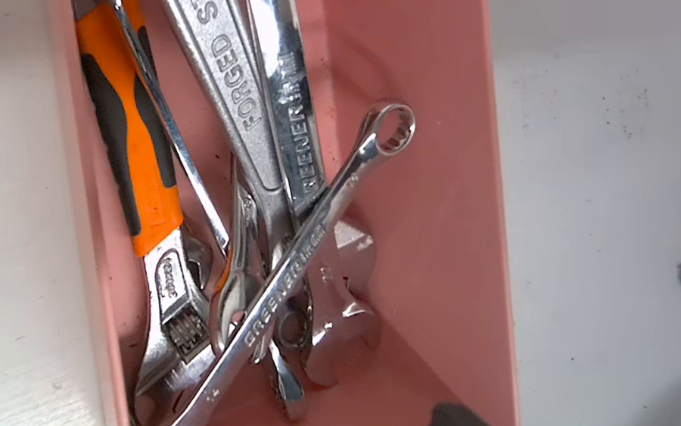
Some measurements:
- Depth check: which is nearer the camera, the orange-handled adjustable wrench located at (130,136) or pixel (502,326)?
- The orange-handled adjustable wrench located at (130,136)
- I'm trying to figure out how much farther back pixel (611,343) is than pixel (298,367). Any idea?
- ~18.7 centimeters
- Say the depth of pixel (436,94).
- ~23.6 centimeters
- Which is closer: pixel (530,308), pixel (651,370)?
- Pixel (530,308)
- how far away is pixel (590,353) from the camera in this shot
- ~43.4 centimeters
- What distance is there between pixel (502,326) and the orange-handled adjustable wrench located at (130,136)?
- ~16.6 centimeters
